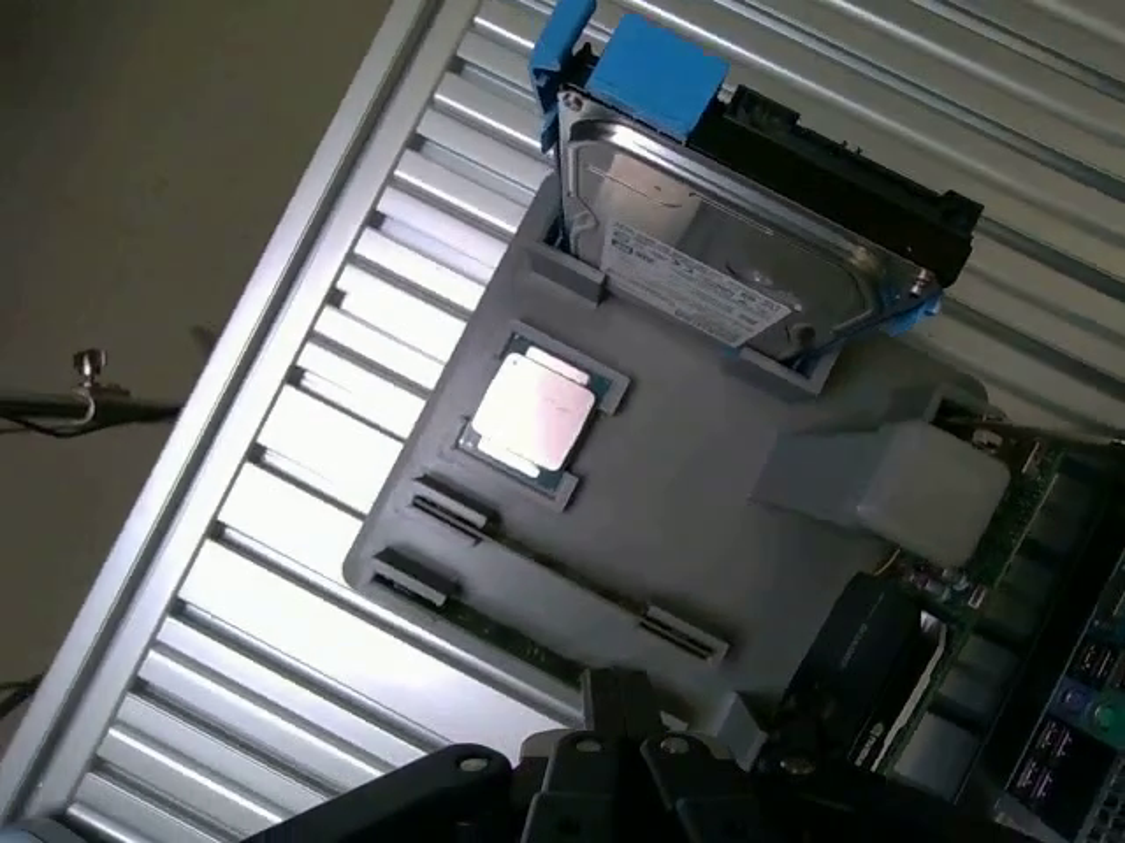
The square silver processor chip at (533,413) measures 4 cm across.
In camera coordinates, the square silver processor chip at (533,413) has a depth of 29 cm.
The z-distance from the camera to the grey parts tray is 30 cm.
